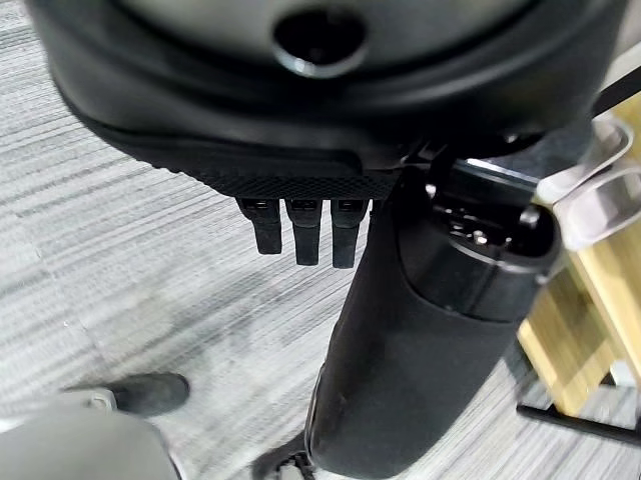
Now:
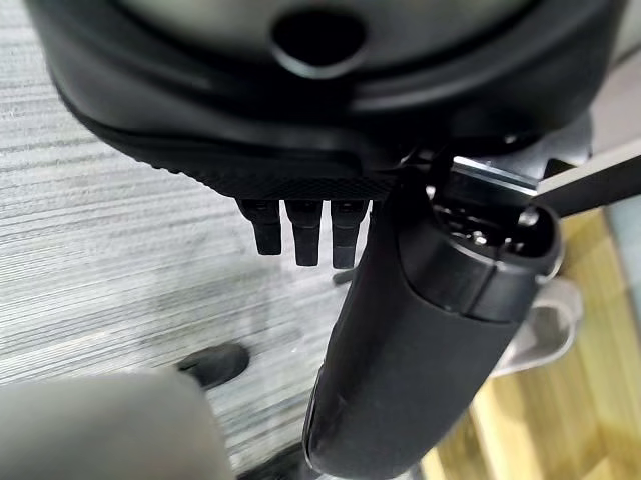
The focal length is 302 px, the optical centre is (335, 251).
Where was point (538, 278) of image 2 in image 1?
on the gripper
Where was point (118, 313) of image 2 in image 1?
[253, 281]
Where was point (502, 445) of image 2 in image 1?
[604, 295]
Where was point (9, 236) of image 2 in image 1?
[148, 233]
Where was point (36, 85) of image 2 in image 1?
hidden
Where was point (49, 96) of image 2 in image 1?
hidden
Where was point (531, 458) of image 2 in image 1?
[624, 303]
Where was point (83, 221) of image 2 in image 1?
[205, 209]
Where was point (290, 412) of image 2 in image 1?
hidden
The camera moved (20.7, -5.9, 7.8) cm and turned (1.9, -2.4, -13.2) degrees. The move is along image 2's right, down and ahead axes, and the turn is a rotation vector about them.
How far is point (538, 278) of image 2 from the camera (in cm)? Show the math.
In image 1: it moves with the camera, so can't triangulate
Depth ≈ 5.2 cm
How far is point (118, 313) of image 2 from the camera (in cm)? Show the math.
In image 1: (253, 281)
Lens distortion: small
Corrected for the turn = (253, 281) rotated by (-1.9, 2.4, 13.2) degrees = (260, 273)
Disparity in x = 260 − 118 = 142 px
Pixels from centre = 260 − 335 = -75 px
Depth = (focal length × move right − pixels from centre × move ahead) ÷ disparity = (302 × 20.7 − (-75) × 7.8) ÷ 142 = (6251.4 − (-585)) ÷ 142 = 6836.4 ÷ 142 = 48.1 cm
